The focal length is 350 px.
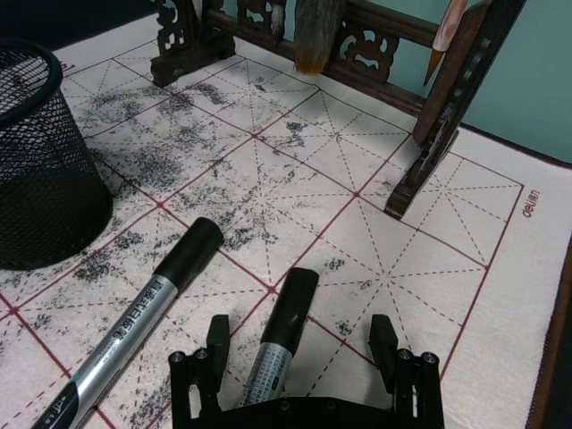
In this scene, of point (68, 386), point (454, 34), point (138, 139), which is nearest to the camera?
point (68, 386)

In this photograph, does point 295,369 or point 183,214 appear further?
point 183,214

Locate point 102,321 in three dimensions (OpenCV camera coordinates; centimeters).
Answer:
(-9.8, 5.8, 18.9)

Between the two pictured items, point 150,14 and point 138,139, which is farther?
point 150,14

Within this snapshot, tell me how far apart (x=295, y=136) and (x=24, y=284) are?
21.6cm

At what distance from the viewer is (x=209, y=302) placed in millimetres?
199

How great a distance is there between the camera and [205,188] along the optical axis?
0.836 feet

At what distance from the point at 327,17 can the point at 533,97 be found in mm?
200

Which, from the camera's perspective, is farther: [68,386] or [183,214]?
[183,214]

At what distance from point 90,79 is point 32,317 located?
24.5 centimetres

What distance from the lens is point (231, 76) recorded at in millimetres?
355

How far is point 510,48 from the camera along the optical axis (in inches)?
11.17

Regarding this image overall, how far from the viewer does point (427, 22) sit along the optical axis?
209 mm

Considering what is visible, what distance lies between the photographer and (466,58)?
0.656 ft

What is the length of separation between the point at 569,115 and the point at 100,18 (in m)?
0.499

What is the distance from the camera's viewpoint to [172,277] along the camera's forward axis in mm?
191

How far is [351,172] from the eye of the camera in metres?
0.276

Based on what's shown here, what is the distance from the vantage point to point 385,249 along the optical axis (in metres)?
0.229

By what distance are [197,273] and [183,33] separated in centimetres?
23.9

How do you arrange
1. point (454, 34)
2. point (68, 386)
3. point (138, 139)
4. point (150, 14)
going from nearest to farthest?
1. point (68, 386)
2. point (454, 34)
3. point (138, 139)
4. point (150, 14)

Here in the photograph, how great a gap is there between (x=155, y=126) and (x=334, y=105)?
6.43 inches

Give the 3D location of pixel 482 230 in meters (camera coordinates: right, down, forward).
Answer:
(0.139, 0.011, 0.245)

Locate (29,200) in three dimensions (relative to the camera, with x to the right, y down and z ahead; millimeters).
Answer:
(-128, -7, 175)
